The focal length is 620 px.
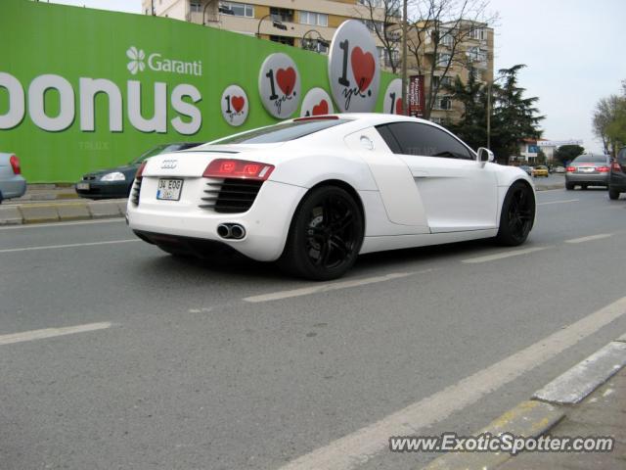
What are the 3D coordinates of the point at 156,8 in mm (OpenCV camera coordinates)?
(-17206, -24817, 68188)

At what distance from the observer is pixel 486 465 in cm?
214

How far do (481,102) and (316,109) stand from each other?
52.1m

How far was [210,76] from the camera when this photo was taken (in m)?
20.8

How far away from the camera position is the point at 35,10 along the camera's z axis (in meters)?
16.9

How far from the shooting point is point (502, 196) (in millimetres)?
6891

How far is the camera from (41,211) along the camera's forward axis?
10023 mm

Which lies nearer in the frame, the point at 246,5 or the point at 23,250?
the point at 23,250

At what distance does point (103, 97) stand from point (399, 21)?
38.7m

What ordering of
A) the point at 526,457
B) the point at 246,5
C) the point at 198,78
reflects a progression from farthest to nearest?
the point at 246,5
the point at 198,78
the point at 526,457

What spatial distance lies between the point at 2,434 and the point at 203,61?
19.5 metres

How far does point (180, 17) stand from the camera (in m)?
60.8

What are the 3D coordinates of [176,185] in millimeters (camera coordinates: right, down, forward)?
(-1081, -391, 4930)

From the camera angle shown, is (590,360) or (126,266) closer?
(590,360)

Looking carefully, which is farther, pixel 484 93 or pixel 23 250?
pixel 484 93

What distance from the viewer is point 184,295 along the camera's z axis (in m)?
4.51

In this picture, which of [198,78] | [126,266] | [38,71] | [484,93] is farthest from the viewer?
[484,93]

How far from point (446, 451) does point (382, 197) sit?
10.9 ft

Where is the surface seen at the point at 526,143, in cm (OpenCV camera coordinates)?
(2559, -1095, 7450)

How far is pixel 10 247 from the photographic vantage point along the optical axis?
6.88 m

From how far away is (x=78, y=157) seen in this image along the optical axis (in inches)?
696

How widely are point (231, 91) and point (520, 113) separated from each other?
58.8 metres

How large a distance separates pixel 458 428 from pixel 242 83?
20.5 meters
